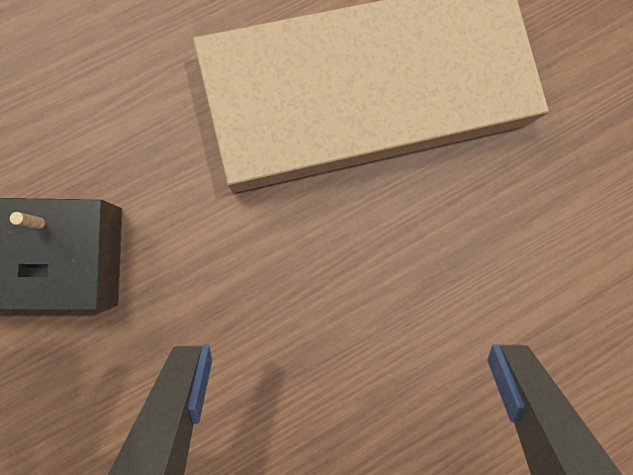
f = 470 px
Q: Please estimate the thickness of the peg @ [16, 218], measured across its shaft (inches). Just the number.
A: 0.2
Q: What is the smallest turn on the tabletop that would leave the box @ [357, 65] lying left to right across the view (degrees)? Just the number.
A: 14
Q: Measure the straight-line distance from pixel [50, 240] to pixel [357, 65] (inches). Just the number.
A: 7.4
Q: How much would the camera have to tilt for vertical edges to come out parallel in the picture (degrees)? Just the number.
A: 84
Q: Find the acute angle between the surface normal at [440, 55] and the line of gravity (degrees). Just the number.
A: 0
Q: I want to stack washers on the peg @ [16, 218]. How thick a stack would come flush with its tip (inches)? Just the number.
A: 0.8
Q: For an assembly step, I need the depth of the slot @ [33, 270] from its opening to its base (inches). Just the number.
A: 0.4
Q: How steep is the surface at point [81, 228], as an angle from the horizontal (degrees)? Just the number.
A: 0
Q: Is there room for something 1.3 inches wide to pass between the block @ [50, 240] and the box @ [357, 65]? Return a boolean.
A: True
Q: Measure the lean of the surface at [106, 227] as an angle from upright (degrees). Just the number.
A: 0
